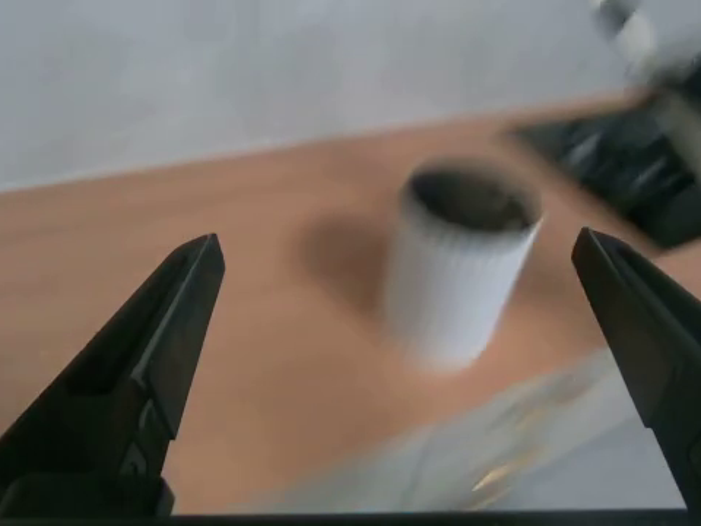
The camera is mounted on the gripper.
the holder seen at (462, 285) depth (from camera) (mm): 444
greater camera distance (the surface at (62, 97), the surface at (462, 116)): surface at (462, 116)
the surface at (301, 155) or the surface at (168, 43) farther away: surface at (301, 155)
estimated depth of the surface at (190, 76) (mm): 740
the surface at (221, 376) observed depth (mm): 533
